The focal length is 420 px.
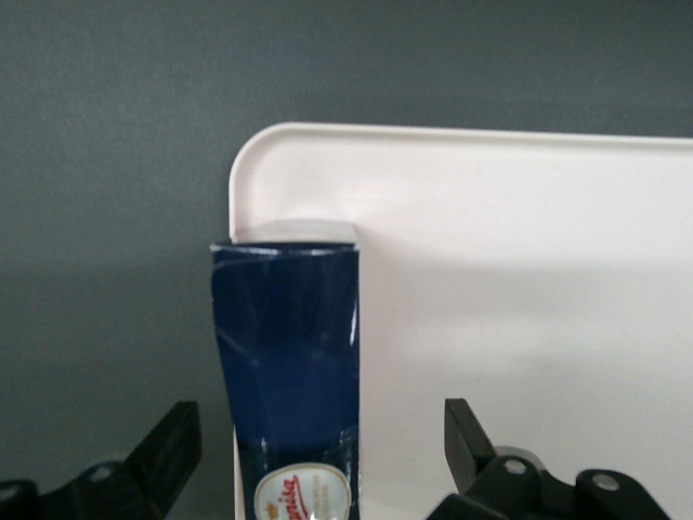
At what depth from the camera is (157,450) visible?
118 mm

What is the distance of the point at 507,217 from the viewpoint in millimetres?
194

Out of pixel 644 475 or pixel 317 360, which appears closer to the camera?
pixel 317 360

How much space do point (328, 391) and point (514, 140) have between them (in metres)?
0.134

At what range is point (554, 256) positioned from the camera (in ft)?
0.649

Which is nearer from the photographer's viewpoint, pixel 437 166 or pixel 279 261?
pixel 279 261

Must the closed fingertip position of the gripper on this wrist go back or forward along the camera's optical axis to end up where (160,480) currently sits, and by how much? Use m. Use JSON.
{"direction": "back", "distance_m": 0.044}

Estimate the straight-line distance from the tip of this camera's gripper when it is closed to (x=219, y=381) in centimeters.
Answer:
6.5

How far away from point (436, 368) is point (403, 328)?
0.087ft

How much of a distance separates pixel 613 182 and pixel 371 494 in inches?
7.56

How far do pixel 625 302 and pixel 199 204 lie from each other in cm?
20.9

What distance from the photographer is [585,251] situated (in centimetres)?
19.8

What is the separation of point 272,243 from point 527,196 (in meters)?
0.124

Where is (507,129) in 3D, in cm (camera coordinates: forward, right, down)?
(19.2, 7.3, -6.3)

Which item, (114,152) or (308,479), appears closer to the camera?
(308,479)

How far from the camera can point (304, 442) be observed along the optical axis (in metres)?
0.144

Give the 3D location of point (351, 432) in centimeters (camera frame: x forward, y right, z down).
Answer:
(15.0, 0.1, 6.0)

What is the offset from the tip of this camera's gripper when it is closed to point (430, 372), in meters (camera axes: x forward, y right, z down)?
(0.039, 0.051, -0.001)

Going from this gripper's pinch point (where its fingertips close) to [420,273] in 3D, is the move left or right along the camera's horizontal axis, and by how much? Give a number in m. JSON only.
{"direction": "right", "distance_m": 0.045}

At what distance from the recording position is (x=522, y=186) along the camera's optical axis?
0.631 feet

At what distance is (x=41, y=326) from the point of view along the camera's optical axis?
19.8 centimetres

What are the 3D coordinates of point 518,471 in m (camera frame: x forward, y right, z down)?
(0.100, 0.040, 0.049)

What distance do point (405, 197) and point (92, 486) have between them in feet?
0.493

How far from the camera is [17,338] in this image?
198 millimetres

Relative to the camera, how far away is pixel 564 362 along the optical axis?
20.6cm
